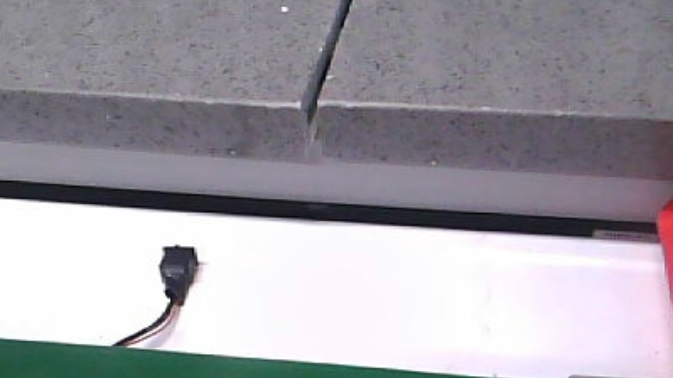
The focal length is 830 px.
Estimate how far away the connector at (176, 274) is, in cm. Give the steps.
Physical size ≈ 3.4 cm
Opposite edges: (170, 299), (183, 247)
Size in the image = √((183 − 170)² + (299 − 247)²) = 54 px
Distance = focal length × physical size / size in the image = 830 × 3.4 / 54 = 52.3 cm
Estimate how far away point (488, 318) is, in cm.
48.2
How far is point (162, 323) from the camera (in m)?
0.488
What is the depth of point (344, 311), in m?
0.493
